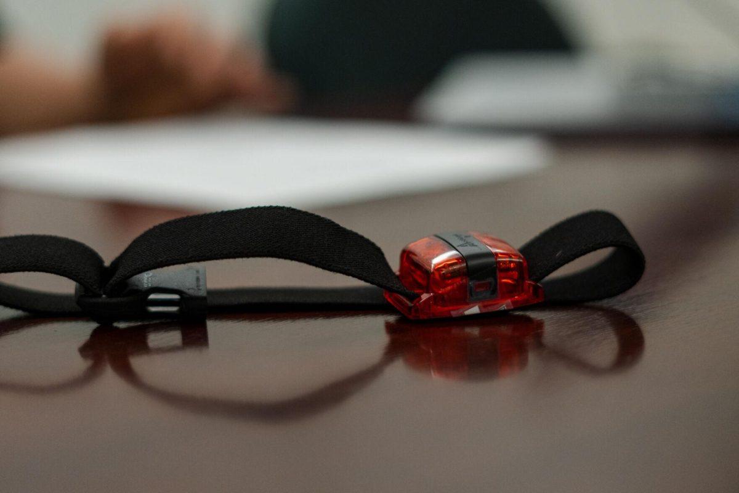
<question>Checking: how far is the strap adjuster located at (x=152, y=296) from the spot at (x=465, y=294)?
Options: 3.9 inches | 2.0 inches</question>
<answer>3.9 inches</answer>
<question>Tell me which of the spot at (x=464, y=411) and the strap adjuster is more distant from the lens.
Options: the strap adjuster | the spot at (x=464, y=411)</question>
<answer>the strap adjuster</answer>
<question>Guess how far the spot at (x=465, y=294) is from the lens.
Options: 14.3 inches | 4.1 inches | 7.7 inches</question>
<answer>14.3 inches</answer>
<question>What distance separates the spot at (x=10, y=310) from the camera?
Options: 119.6 inches | 15.3 inches | 30.4 inches | 60.3 inches</question>
<answer>15.3 inches</answer>
<question>Q: distance between the spot at (x=10, y=310) and the spot at (x=164, y=302)?
Options: 5.1 inches | 7.8 inches | 3.4 inches | 2.2 inches</question>
<answer>2.2 inches</answer>
